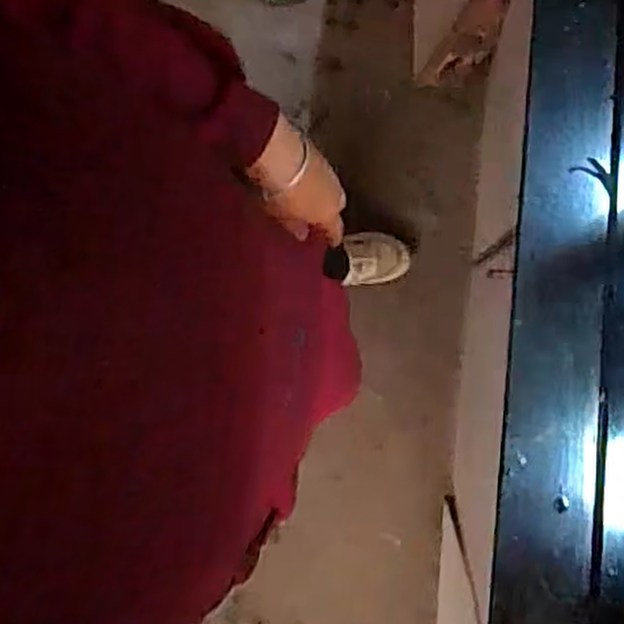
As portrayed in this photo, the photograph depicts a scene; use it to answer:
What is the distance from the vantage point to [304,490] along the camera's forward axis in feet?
4.62

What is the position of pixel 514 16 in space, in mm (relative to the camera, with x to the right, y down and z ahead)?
(353, -515, 1178)

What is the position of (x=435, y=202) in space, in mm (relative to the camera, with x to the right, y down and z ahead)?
(248, -219, 1408)

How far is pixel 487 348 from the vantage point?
1387 millimetres

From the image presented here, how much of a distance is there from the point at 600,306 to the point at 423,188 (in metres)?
0.87

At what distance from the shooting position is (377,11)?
131.0 centimetres

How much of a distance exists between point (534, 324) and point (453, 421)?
81.4 cm

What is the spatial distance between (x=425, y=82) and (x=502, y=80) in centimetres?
14.7

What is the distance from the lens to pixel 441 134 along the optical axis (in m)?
1.37

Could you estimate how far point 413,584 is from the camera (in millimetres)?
1357

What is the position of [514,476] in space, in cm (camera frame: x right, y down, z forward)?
(16.0, 12.2, 58.4)

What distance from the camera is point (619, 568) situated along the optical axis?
22.46 inches

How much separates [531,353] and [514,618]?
0.637 ft

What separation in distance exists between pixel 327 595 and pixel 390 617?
116mm

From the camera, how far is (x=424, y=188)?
141.1 cm

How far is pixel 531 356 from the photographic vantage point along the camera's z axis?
59.1 cm

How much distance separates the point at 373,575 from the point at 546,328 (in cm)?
89.9

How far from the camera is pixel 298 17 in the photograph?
1.36 m
